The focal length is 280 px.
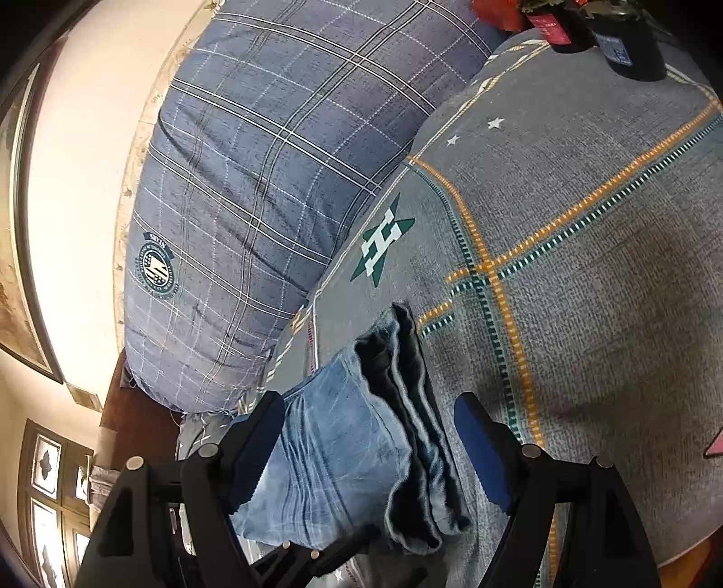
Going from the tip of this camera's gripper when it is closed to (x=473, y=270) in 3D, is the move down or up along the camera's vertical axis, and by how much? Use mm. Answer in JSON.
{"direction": "up", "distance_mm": 62}

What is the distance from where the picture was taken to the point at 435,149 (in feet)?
0.681

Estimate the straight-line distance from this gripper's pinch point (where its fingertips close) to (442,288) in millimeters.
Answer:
76

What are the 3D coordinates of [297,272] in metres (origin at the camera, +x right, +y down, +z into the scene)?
(-0.114, -0.072, 0.452)

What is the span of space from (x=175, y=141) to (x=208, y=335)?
16.03 inches

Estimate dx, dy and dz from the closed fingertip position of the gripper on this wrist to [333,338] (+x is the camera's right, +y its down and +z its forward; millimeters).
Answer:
(-34, -13, 152)

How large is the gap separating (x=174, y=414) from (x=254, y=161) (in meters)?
0.962

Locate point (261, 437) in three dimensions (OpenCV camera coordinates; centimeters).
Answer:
(-3.7, 4.3, 8.7)

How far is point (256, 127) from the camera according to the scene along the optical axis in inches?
11.77

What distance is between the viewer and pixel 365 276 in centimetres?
25.6

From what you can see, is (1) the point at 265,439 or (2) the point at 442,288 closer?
(1) the point at 265,439

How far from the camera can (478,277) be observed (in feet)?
0.462

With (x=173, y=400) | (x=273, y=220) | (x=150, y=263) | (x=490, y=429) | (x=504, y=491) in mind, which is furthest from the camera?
(x=173, y=400)

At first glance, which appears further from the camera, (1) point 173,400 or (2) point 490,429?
(1) point 173,400

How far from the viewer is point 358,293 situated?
0.259 meters

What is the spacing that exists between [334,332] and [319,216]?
19.7 cm

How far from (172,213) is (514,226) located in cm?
51.4

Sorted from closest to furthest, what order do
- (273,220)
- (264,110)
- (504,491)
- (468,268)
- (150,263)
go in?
(504,491) < (468,268) < (264,110) < (273,220) < (150,263)

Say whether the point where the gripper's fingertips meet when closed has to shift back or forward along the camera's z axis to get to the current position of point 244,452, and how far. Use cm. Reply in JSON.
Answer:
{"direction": "back", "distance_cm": 5.6}

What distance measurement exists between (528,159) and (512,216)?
3.9cm

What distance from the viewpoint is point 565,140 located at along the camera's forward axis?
98 mm

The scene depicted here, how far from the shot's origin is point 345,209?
1.249ft

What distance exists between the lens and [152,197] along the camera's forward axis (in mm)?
363

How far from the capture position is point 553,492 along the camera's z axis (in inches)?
2.05

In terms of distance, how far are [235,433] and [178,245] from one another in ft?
1.603

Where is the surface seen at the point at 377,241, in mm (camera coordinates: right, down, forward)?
(11, -71, 258)

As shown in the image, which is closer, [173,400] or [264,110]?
[264,110]
